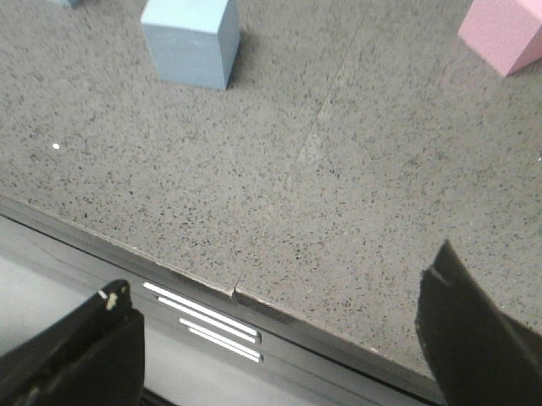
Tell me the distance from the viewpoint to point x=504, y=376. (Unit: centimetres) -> 7.6 centimetres.
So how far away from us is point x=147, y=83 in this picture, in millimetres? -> 361 millimetres.
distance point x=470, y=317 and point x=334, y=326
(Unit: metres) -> 0.192 metres.
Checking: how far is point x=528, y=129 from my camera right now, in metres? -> 0.341 metres.
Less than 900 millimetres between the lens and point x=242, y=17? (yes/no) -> Yes.
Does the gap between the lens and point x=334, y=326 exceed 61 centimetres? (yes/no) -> No.
